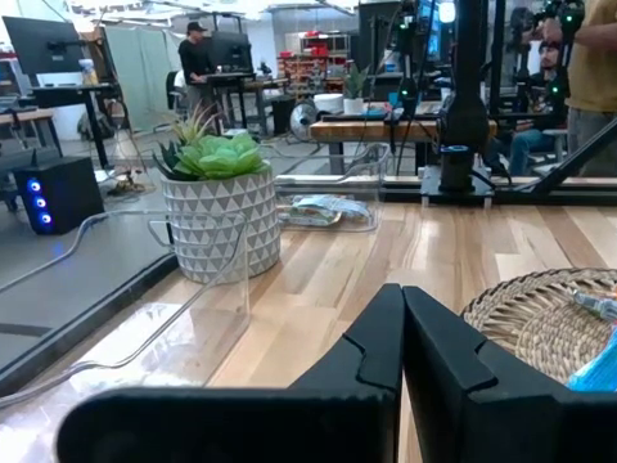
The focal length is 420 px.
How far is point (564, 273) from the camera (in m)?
0.481
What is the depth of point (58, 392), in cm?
33.7
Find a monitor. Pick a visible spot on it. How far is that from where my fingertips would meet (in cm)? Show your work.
Where the fingertips would meet: pixel (407, 308), depth ≈ 11.0 cm
Monitor: pixel (48, 44), depth ≈ 368.0 cm
Ahead = object depth - fingertip depth = 368.0 - 11.0 = 357.0 cm
Right of the fingertips ≈ -287.8 cm
Down from the fingertips ≈ -172.6 cm
Distance = √(ahead² + right² + down²) = √(357.0² + (-287.8)² + (-172.6)²) = 490.0 cm
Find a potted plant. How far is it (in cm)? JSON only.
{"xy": [216, 181], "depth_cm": 45.7}
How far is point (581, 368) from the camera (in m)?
0.336
